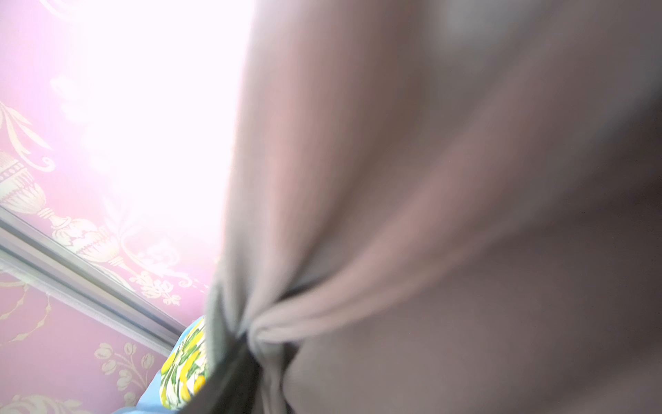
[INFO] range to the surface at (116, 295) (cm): 38
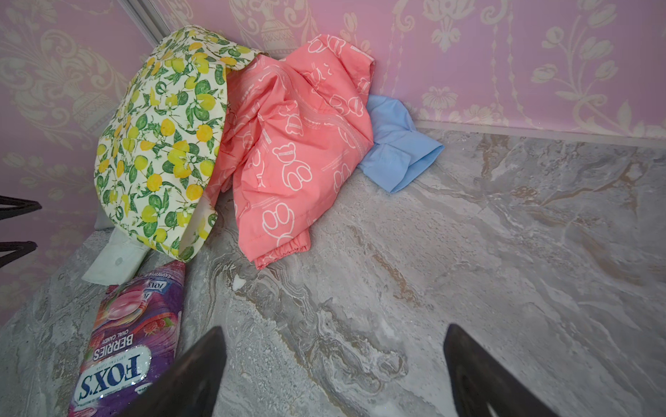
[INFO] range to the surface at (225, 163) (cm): 37
